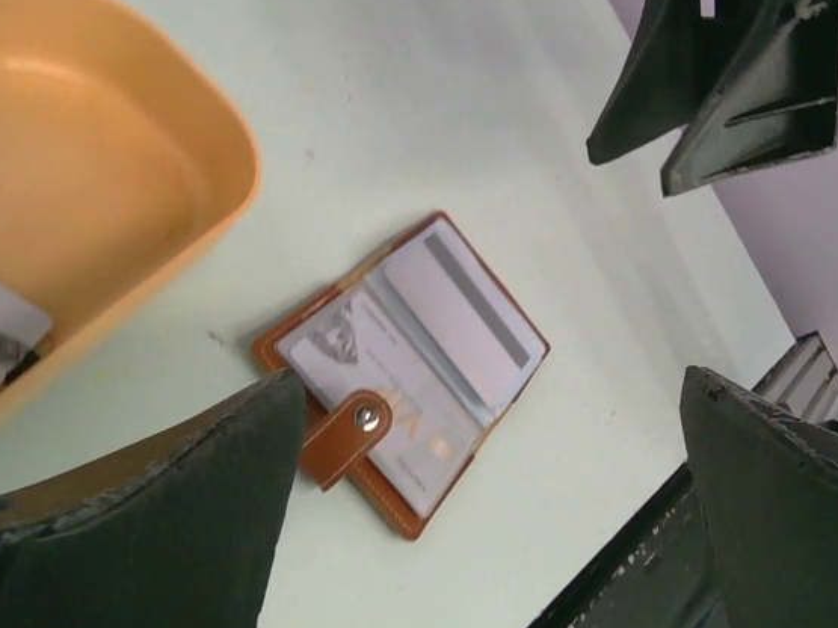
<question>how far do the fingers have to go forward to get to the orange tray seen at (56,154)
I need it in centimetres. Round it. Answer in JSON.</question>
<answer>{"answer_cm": 11}</answer>
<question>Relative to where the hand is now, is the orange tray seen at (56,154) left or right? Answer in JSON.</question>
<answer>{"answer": "left"}</answer>
